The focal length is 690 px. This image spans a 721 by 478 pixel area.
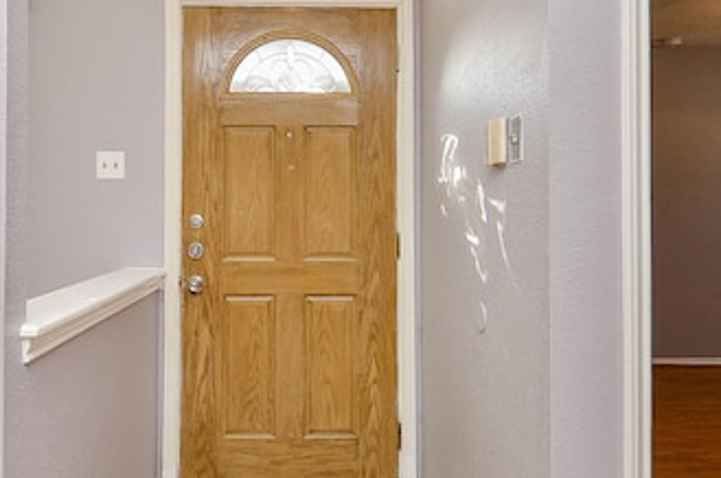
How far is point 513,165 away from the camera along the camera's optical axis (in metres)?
1.74

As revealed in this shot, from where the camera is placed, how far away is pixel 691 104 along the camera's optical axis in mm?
5615

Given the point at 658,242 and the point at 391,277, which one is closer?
the point at 391,277

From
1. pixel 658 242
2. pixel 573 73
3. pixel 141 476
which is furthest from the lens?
pixel 658 242

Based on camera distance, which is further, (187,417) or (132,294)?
(187,417)

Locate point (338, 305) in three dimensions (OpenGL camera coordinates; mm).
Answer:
(-104, -286, -2979)

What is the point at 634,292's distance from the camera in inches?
59.5

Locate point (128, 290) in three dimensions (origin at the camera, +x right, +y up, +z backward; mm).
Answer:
(-753, -165, -2172)

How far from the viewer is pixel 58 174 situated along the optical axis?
9.20ft

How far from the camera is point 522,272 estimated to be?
1692mm

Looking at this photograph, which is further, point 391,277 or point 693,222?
point 693,222

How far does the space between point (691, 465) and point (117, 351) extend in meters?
2.75

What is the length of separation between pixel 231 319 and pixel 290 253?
38 centimetres

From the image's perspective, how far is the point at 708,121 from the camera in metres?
5.61

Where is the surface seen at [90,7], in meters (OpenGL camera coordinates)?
(-1.14, 0.98, -2.80)

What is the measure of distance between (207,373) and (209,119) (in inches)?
42.8

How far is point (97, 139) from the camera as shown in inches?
111

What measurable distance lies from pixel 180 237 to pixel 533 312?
1.71m

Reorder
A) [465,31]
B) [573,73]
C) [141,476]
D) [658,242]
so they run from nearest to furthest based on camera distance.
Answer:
[573,73] → [465,31] → [141,476] → [658,242]

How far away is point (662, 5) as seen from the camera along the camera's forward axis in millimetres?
4437

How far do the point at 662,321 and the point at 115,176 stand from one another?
179 inches

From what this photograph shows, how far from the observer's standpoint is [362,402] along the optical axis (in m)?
3.00

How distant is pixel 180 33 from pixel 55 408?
1.77 metres
